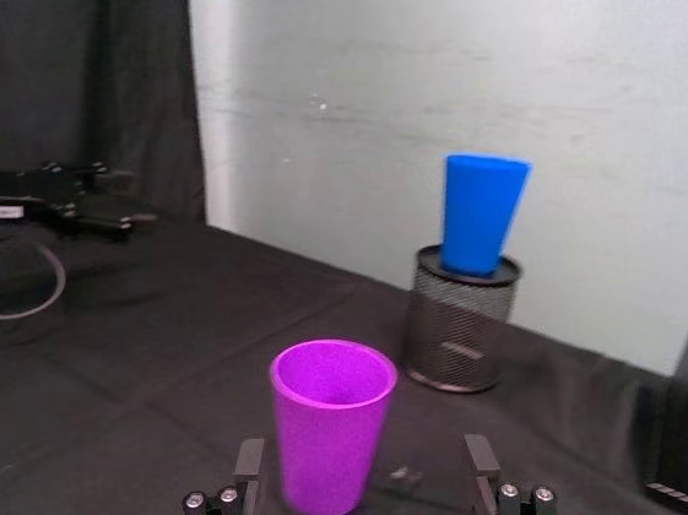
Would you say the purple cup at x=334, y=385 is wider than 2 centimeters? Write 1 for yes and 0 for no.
1
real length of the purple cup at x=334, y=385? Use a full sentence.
Measured end to end, the purple cup at x=334, y=385 is approximately 9.4 centimeters.
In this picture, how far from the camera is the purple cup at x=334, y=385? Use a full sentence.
From the viewpoint of this photo, the purple cup at x=334, y=385 is 27.9 centimeters away.
